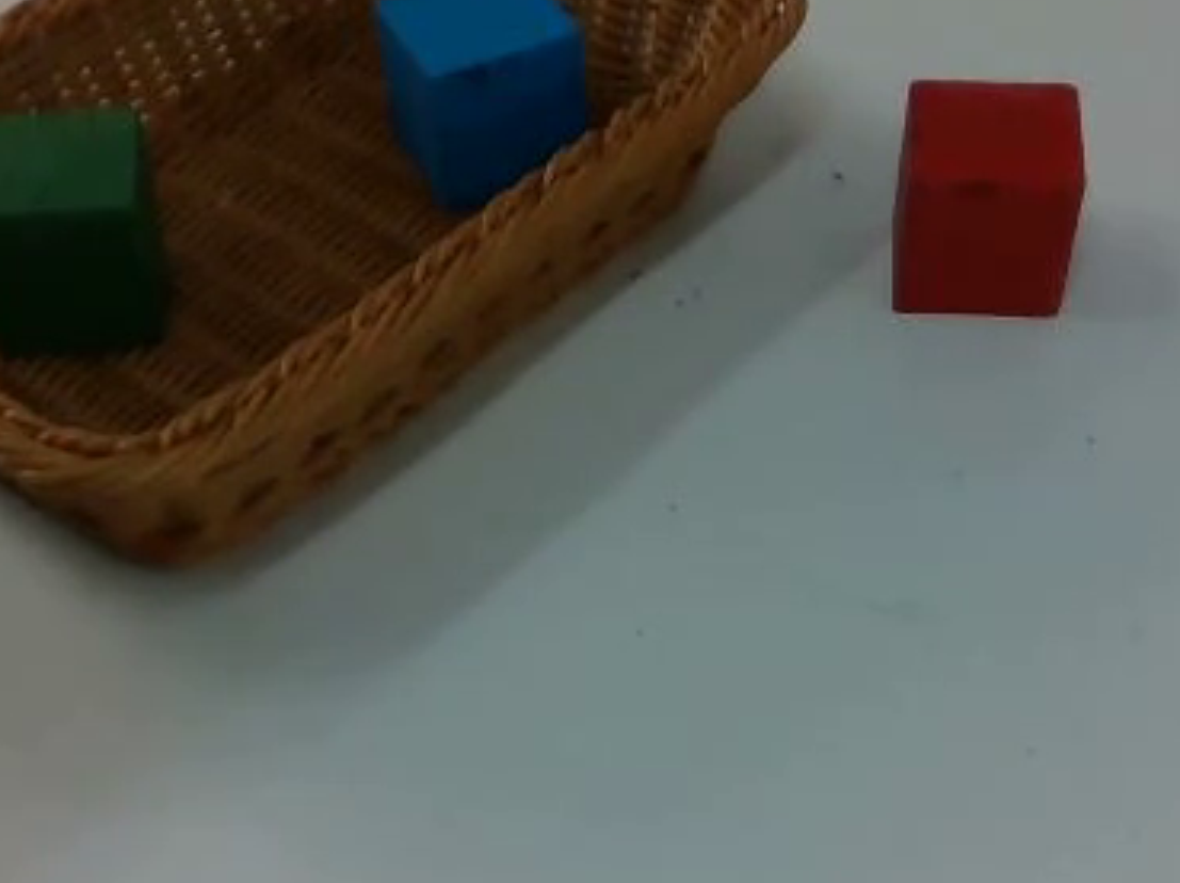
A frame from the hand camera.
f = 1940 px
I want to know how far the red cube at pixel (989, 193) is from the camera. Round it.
Around 0.56 meters
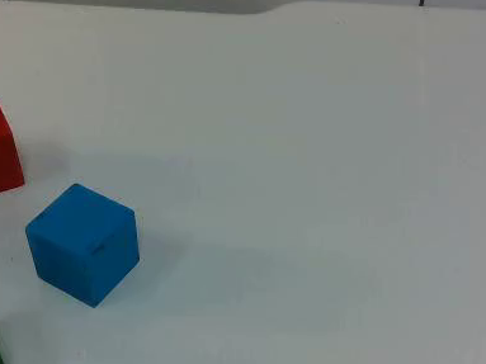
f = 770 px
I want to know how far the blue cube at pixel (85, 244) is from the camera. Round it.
Around 0.47 meters
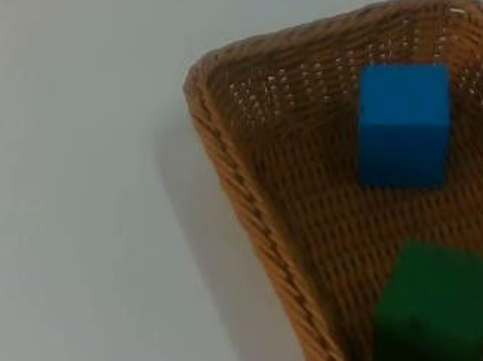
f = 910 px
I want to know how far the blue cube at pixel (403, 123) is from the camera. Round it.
Around 0.49 meters
